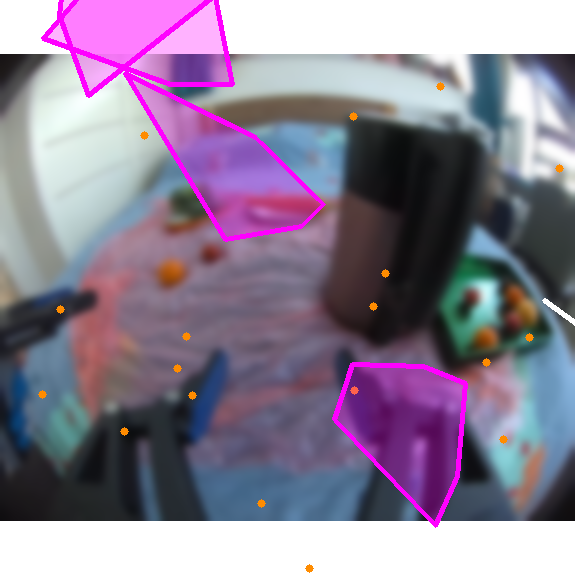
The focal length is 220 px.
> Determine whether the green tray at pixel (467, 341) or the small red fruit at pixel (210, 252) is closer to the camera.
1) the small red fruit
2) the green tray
2
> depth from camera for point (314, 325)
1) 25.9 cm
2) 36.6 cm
1
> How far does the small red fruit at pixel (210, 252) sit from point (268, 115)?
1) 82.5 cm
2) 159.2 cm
2
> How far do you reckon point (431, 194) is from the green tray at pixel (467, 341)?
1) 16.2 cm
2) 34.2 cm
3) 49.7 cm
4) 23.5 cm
4
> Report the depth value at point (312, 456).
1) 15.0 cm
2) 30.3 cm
1
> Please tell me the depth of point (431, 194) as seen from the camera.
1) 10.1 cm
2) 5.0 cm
1
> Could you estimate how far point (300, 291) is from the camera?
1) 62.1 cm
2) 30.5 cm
2
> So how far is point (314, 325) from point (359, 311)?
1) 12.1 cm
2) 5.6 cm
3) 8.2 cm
2
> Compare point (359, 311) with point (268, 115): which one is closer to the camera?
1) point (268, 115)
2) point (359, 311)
2
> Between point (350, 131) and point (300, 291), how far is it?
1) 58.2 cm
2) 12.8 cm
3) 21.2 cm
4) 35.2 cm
3
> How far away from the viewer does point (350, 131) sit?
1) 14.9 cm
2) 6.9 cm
1
